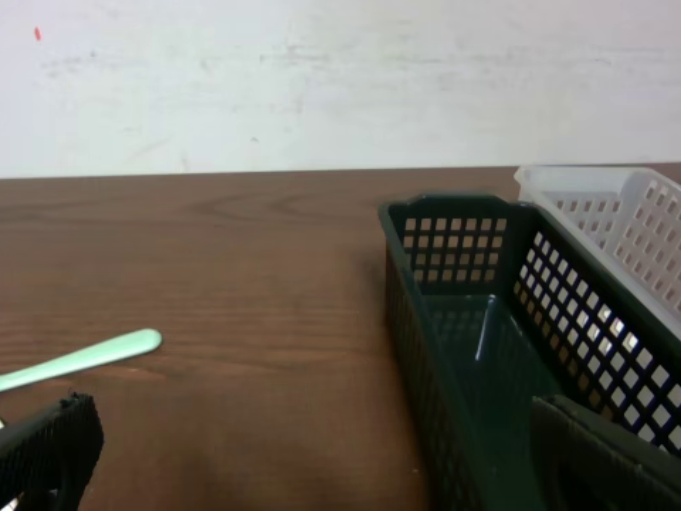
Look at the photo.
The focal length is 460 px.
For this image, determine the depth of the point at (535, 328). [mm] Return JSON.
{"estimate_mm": 351}
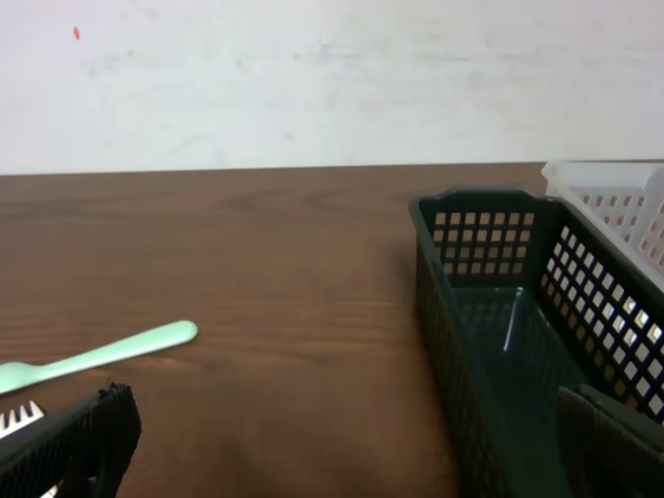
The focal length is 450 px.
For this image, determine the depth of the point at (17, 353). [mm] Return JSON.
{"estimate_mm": 323}
